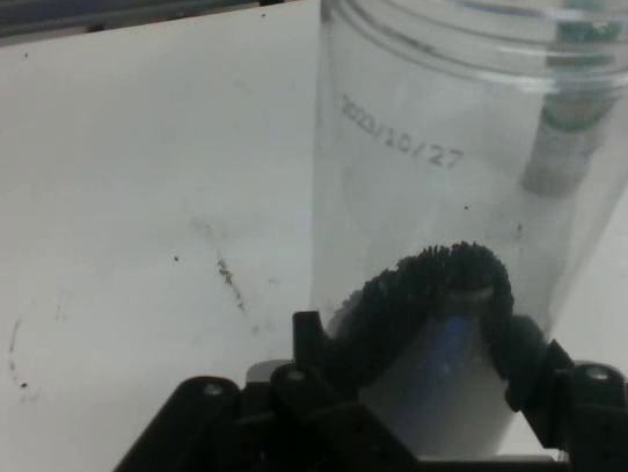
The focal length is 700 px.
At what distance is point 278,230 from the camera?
0.40 meters

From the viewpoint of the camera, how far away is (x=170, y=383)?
13.44 inches

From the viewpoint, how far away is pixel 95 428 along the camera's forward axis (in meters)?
0.33

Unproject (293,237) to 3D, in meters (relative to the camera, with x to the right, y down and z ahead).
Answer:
(-0.011, 0.001, 0.396)

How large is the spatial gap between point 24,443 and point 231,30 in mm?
344

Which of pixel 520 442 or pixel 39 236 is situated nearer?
pixel 520 442

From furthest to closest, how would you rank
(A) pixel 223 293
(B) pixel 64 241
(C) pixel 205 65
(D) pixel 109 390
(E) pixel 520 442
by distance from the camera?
(C) pixel 205 65, (B) pixel 64 241, (A) pixel 223 293, (D) pixel 109 390, (E) pixel 520 442

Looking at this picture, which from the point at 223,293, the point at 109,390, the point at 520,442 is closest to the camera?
the point at 520,442

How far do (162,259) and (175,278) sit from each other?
18mm

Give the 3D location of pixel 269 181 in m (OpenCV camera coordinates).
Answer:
(-0.027, -0.034, 0.428)

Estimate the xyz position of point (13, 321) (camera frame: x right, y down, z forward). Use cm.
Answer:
(-16.2, 4.6, 37.9)

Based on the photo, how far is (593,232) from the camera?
0.36 metres

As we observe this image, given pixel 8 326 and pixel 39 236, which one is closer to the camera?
pixel 8 326

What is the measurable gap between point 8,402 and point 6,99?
0.876 feet

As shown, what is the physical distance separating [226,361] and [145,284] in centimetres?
7.2

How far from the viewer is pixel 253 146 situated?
0.45 metres

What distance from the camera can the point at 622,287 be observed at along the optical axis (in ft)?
1.15

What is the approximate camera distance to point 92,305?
38.0cm

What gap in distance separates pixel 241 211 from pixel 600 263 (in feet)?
0.65

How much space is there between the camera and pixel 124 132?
477 mm

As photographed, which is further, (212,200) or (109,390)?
(212,200)

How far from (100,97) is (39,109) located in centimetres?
4.4

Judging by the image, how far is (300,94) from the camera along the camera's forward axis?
482 millimetres
